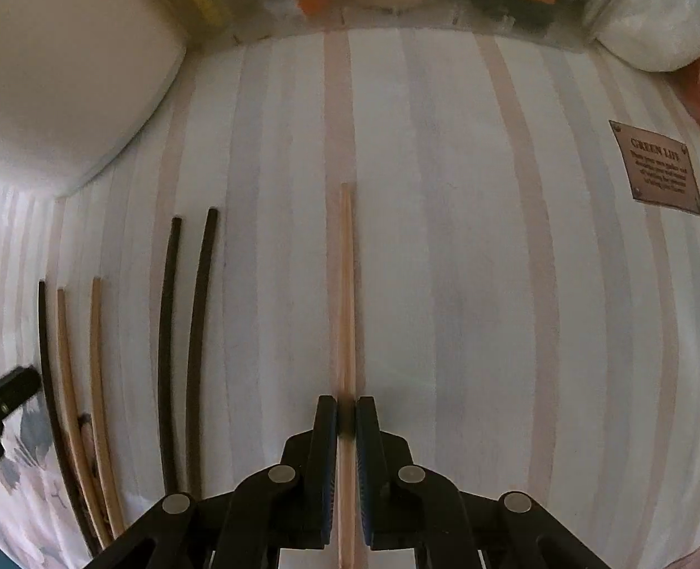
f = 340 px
Question: What depth would a depth sensor at the camera report for the point at (499,40)? Use centimetres. Leave out the unit.
Answer: 13.4

Question: What depth would a depth sensor at the camera report for the point at (395,68)? Use centimetres. Leave out the unit.
Answer: 13.6

Question: What depth would a depth sensor at the camera report for the point at (594,315)? Use centimetres. Leave out the unit.
Answer: 11.7

Question: What depth would a depth sensor at the camera report for the point at (98,200)? Use centimetres. Leave out the unit.
Answer: 14.6

Question: What depth would a depth sensor at the camera report for the point at (378,144)? Use centimetres. Leave out the unit.
Answer: 13.2

Question: What depth would a depth sensor at the camera report for the point at (111,197)? Use centimetres. Leave out the unit.
Answer: 14.5

Question: Next, the distance between the point at (499,40) and the point at (568,326). Use centimetres. Leave out the unit.
Answer: 14.4

Question: Compute the depth of the point at (568,326) in camera coordinates. Use centimetres. Leave out the unit.
Answer: 11.8

